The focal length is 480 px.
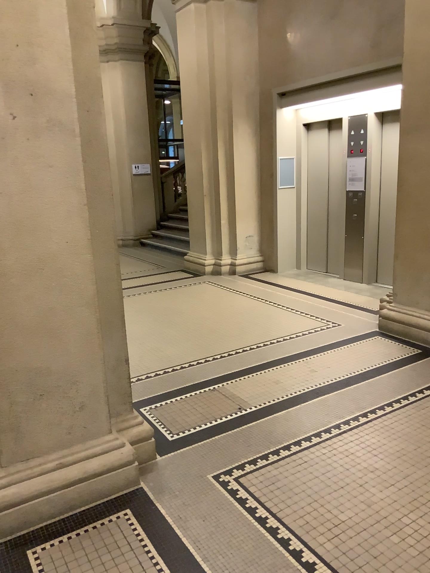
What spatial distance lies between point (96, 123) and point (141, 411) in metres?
1.91

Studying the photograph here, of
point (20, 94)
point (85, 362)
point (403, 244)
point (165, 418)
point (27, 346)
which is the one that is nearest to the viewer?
point (20, 94)

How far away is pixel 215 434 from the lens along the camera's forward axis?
9.66ft

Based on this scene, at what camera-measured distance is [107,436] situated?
2.48 metres

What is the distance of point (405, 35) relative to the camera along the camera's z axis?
4.06 m

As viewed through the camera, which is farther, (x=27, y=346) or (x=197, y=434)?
(x=197, y=434)

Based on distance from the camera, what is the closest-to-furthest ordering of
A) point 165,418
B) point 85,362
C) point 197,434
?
point 85,362 < point 197,434 < point 165,418

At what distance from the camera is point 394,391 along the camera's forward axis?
11.0 ft

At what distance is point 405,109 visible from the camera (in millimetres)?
4156

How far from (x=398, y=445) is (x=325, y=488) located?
61cm

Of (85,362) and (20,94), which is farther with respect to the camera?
(85,362)

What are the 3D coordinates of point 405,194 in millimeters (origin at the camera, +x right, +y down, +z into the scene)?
(1701, -760, 4234)

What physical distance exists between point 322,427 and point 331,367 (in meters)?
0.94

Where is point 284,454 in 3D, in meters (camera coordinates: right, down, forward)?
(0.40, 0.99, 2.70)

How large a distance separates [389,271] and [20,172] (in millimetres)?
3992

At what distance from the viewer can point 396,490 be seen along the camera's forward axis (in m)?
2.36

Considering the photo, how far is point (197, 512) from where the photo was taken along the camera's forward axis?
2262 millimetres

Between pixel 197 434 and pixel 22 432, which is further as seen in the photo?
pixel 197 434

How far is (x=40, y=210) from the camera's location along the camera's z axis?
2.10 meters

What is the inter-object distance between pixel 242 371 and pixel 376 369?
1051mm

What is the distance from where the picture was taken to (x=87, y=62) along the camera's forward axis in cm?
227

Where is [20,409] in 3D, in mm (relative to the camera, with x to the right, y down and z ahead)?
(-902, 602, 2215)

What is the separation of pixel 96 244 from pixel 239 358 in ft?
7.11
